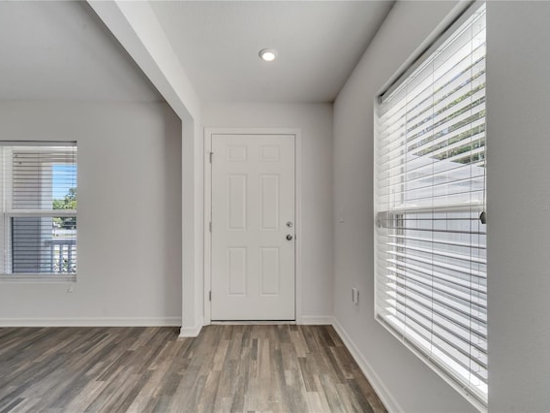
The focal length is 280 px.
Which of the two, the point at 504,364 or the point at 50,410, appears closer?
the point at 504,364

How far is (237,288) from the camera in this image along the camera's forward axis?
291cm

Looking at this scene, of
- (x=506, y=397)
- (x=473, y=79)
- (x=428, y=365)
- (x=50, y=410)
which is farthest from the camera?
(x=50, y=410)

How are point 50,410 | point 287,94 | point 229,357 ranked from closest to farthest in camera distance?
point 50,410
point 229,357
point 287,94

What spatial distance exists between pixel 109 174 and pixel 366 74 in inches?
103

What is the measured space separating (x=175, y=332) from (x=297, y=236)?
155cm

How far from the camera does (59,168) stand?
2902 mm

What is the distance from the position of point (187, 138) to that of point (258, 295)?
5.76 ft

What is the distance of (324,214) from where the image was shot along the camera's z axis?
2.97 m

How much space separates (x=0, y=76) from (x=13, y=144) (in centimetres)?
84

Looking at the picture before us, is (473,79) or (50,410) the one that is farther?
(50,410)

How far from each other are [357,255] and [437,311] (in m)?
0.95

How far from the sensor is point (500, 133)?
87cm

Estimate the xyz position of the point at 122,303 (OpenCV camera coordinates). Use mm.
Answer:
(-1605, 1020, 2851)

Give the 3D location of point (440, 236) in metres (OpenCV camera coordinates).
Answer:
(0.73, 0.13, 1.25)

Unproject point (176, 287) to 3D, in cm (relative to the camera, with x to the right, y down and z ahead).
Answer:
(-104, 85, 288)

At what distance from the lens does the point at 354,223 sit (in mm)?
2245

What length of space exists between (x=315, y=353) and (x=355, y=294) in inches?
23.5

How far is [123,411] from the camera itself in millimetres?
1569

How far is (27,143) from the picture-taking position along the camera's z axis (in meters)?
2.88

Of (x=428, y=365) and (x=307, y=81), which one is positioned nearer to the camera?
(x=428, y=365)

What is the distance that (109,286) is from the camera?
285cm

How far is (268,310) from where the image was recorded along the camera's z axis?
2929 mm
